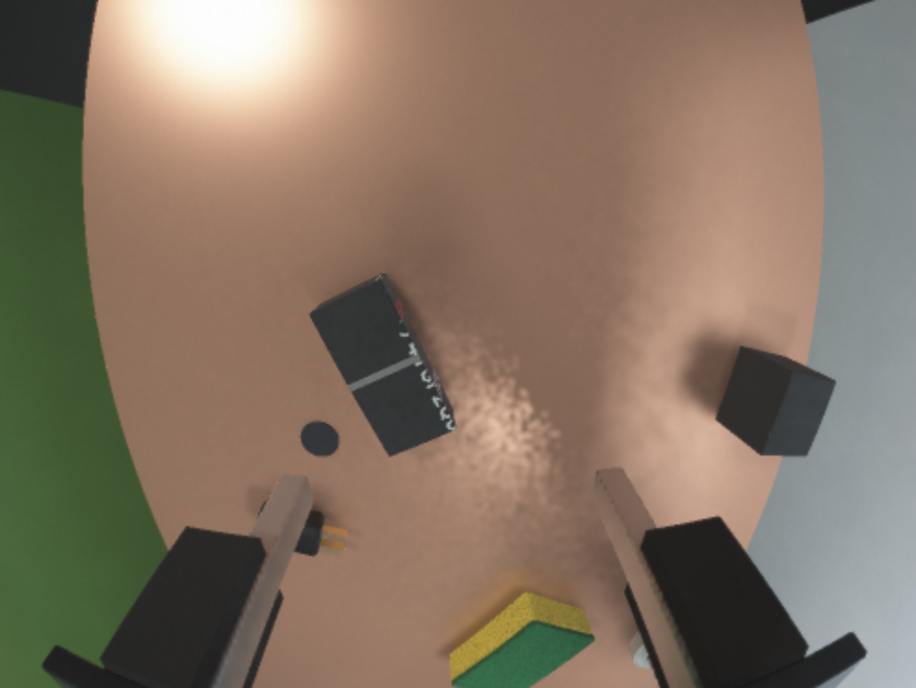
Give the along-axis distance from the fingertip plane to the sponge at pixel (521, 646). 9.7 cm.
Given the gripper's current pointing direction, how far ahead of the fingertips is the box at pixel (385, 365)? 10.9 cm.
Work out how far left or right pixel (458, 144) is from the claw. 0.4 cm to the right.
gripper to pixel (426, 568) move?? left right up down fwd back 1.4 cm to the left, 17.9 cm down and 13.2 cm forward.
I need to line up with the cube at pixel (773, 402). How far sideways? 20.0 cm to the right.
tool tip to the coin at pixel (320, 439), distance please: 16.6 cm.
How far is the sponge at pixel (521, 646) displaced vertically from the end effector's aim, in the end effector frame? 24.0 cm down.
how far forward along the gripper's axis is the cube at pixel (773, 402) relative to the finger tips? 10.2 cm.
